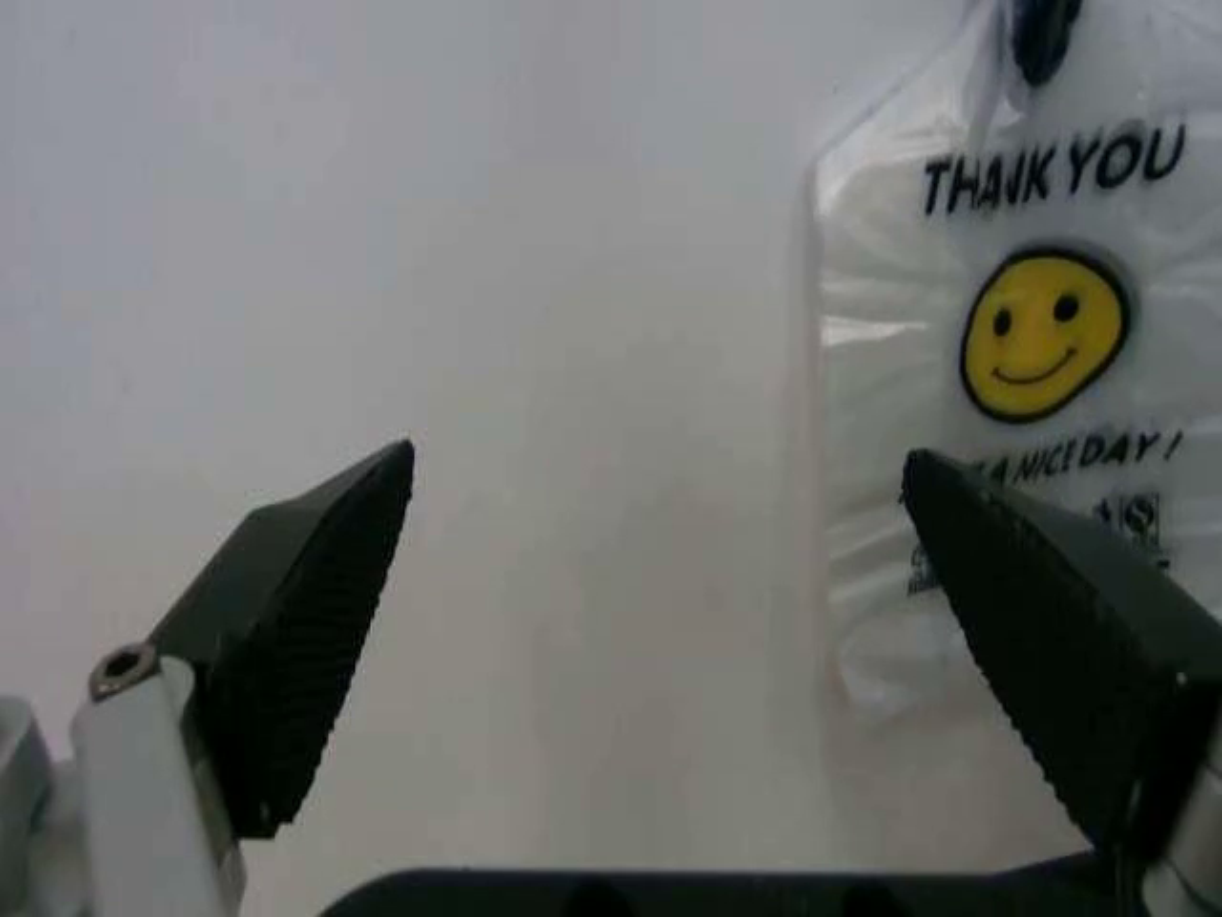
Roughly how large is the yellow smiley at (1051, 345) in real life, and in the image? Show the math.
Real size ~ 10.3 cm
Endpoints: (987, 280), (1089, 383)
Size in the image = sqrt((1089 - 987)**2 + (383 - 280)**2) = 145 px
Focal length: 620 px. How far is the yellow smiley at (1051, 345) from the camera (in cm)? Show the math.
Depth = focal length * real size / size in the image = 620 * 10.3 / 145 = 44.0 cm
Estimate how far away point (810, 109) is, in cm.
40.2
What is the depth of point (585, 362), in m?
0.422
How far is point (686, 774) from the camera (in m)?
0.490
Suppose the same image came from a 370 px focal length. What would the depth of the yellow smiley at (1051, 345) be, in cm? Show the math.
Depth = focal length * real size / size in the image = 370 * 10.3 / 145 = 26.3 cm
